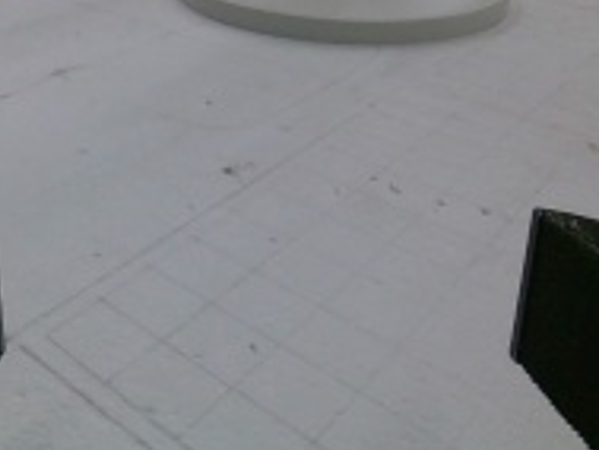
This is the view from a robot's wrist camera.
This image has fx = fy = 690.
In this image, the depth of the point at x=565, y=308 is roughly 0.096 m.
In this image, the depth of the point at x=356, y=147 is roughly 0.275 m.
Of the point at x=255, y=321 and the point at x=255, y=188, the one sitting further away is the point at x=255, y=188.
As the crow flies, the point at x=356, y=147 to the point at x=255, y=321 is 0.111 m.
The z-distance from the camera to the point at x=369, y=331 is 0.188 m.
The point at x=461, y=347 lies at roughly 0.187 m from the camera.
